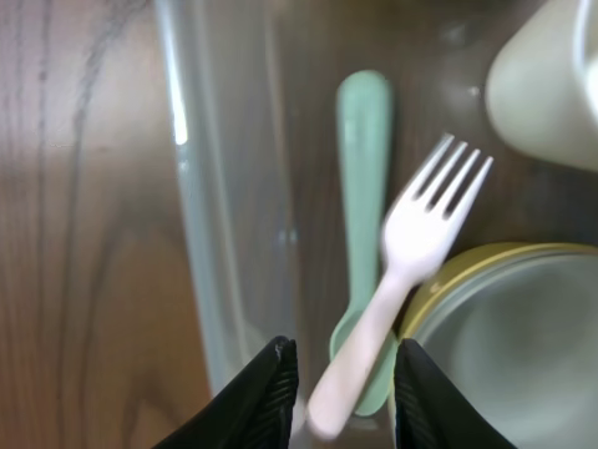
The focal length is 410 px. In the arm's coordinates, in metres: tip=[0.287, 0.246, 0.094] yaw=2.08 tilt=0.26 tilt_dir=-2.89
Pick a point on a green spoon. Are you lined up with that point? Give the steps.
Green spoon: pixel (363, 94)
Spot straight below the gripper: (327, 255)
Error right in the picture ≈ 0.016 m
Error up in the picture ≈ 0.076 m
Picture right, in the arm's axes = (cos(yaw), sin(yaw)) = (cos(2.08), sin(2.08)) = (-0.487, 0.873)
Picture up, in the arm's axes = (-sin(yaw), cos(yaw)) = (-0.873, -0.487)
Move = error right * picture right + error up * picture up = 0.016 * (-0.487, 0.873) + 0.076 * (-0.873, -0.487) = (-0.074, -0.023) m
New position = tip + move = (0.287, 0.246) + (-0.074, -0.023) = (0.213, 0.223) m
Length of the move = sqrt((-0.074)^2 + (-0.023)^2) = 0.077 m
Lined up (within 0.02 m)? 0.077 >= 0.02, so no
